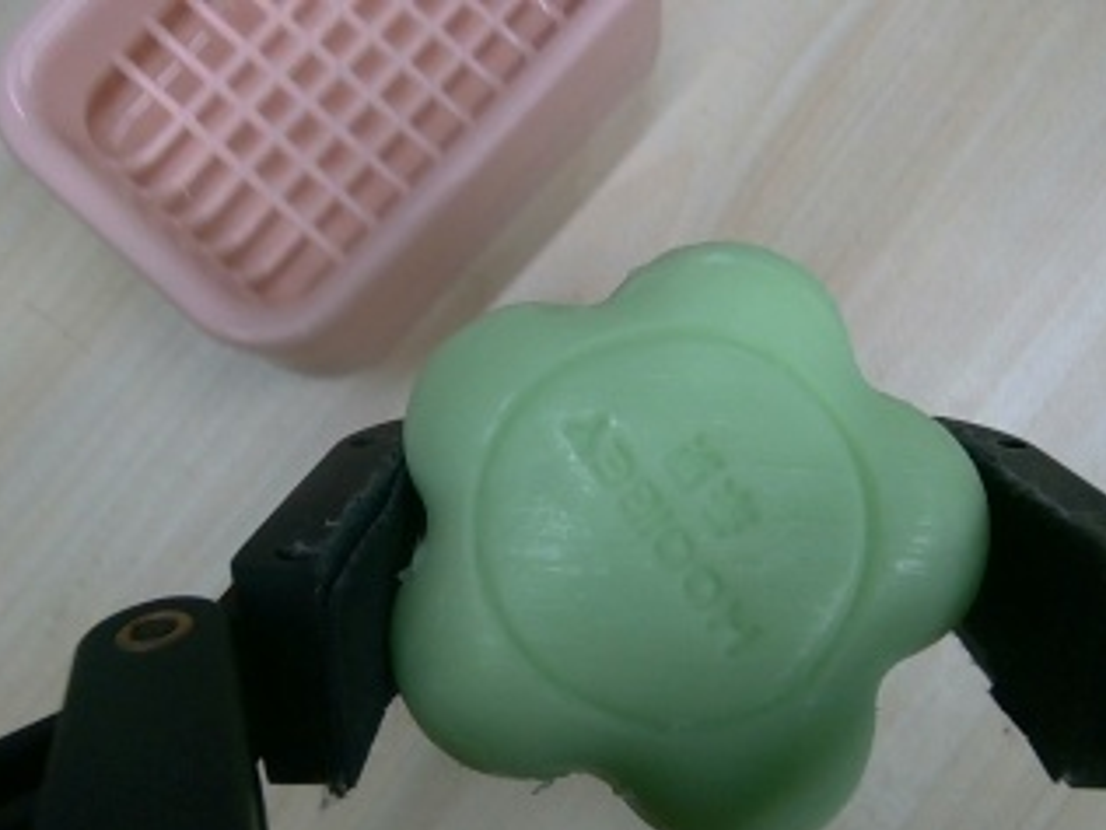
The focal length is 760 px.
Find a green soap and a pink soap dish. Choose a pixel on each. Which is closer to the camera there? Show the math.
Green soap: pixel (705, 548), depth ≈ 7.1 cm
Pink soap dish: pixel (295, 148), depth ≈ 15.8 cm
Depths: 7.1 < 15.8
Answer: green soap
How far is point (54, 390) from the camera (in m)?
0.172
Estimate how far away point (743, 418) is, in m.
0.072
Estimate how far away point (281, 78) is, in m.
0.159
